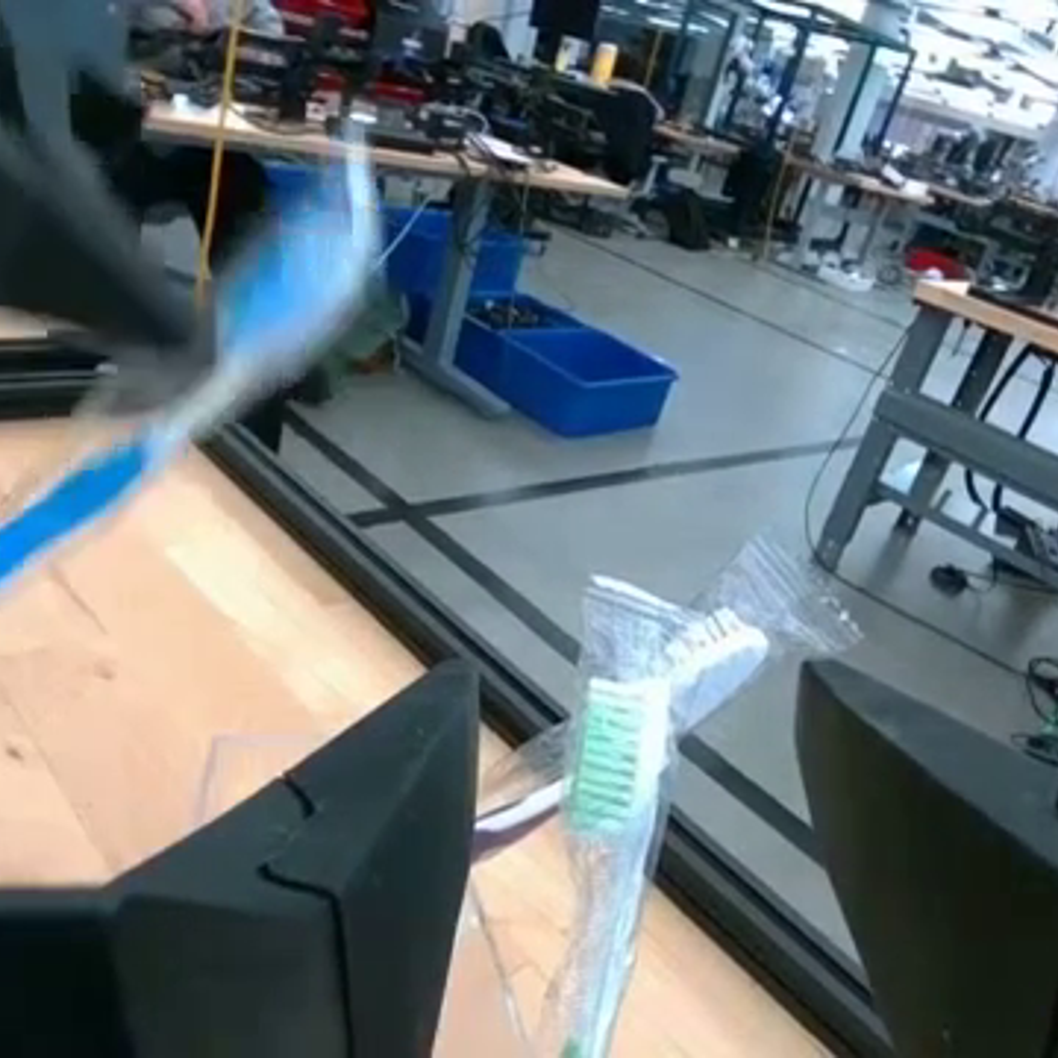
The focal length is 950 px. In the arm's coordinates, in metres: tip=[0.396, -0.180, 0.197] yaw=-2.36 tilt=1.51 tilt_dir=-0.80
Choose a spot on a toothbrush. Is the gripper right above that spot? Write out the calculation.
Toothbrush: at (289, 292)
Going straight down, the gripper lands: below the image
Gap right in the image ≈ -0.068 m
Gap up in the image ≈ 0.099 m
Image right, in the arm's axes = (cos(yaw), sin(yaw)) = (cos(-2.36), sin(-2.36)) = (-0.710, -0.704)
Image up, in the arm's axes = (-sin(yaw), cos(yaw)) = (0.704, -0.710)
Move = gap right × image right + gap up × image up = -0.068 × (-0.710, -0.704) + 0.099 × (0.704, -0.710) = (0.118, -0.022) m
Goal = tip + move = (0.396, -0.180) + (0.118, -0.022) = (0.514, -0.202) m
Length of the move = √(0.118² + (-0.022)²) = 0.120 m
Lined up (within 0.02 m)? 0.120 ≥ 0.02, so no
